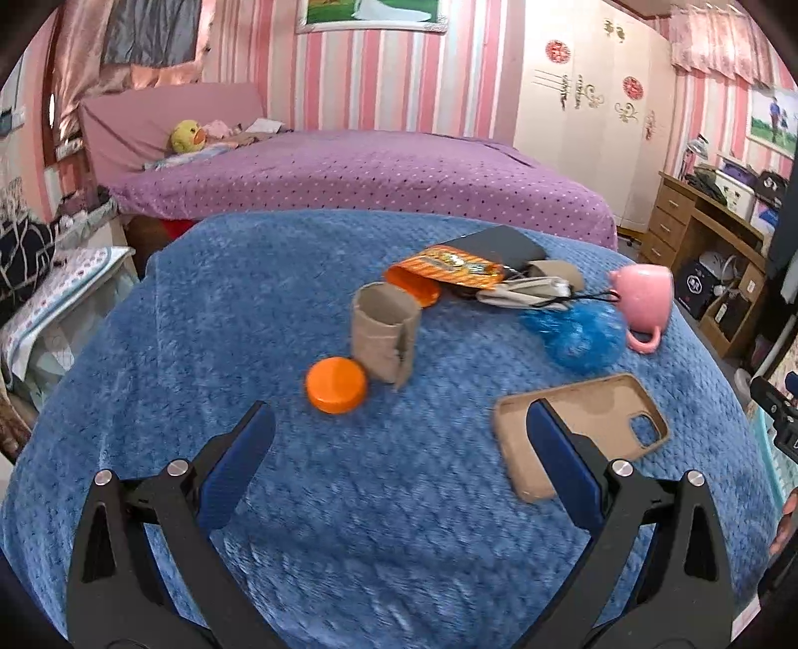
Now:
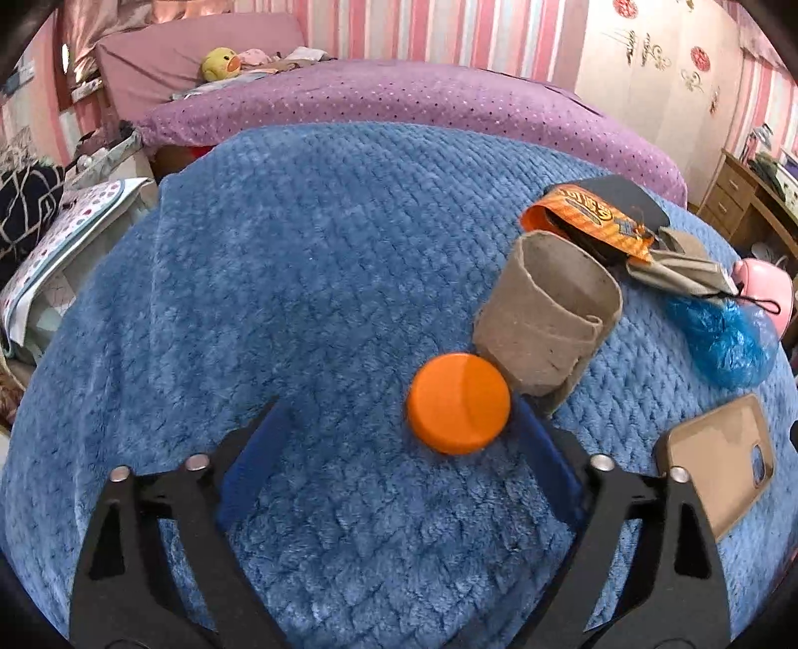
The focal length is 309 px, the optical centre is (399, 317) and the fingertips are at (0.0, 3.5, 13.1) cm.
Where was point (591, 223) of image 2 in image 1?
[442, 271]
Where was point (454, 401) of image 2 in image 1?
[329, 382]
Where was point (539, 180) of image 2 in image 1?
[425, 244]
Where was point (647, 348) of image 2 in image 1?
[492, 350]
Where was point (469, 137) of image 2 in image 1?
[376, 216]
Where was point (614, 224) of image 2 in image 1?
[465, 268]
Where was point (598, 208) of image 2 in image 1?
[453, 259]
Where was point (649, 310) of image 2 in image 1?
[504, 325]
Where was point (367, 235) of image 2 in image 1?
[293, 296]
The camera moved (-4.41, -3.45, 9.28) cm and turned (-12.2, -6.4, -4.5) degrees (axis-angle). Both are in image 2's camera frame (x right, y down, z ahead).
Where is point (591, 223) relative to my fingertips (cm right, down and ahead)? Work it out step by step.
In image 1: (442, 271)
Lens distortion: too large to triangulate
Depth ≈ 15.1 cm
Right of the camera ≈ 11.4 cm
Down from the camera ≈ -5.6 cm
From the fingertips = (right, down, depth) − fingertips = (11.4, -5.6, 15.1) − (0.0, 3.5, 13.1) = (11.4, -9.1, 2.0) cm
Is that point where the fingertips would close? no
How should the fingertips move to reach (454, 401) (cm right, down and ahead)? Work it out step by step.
In image 1: (329, 382)
Lens distortion: small
Without the rotation = (329, 382) rotated by (12.2, 6.4, 4.5) degrees = (363, 311)
Parallax in x = 363 − 454 = -91 px
Pixels from centre = 363 − 399 = -36 px
Depth = (focal length × move right − pixels from centre × move ahead) ÷ parallax = (309 × (-4.41) − (-36) × 9.28) ÷ (-91) = (-1362.69 − (-334.08)) ÷ (-91) = -1028.61 ÷ (-91) = 11.3 cm
Right of the camera ≈ 2.1 cm
Down from the camera ≈ 3.2 cm
From the fingertips = (right, down, depth) − fingertips = (2.1, 3.2, 11.3) − (0.0, 3.5, 13.1) = (2.1, -0.3, -1.8) cm
Is that point where the fingertips would close? maybe
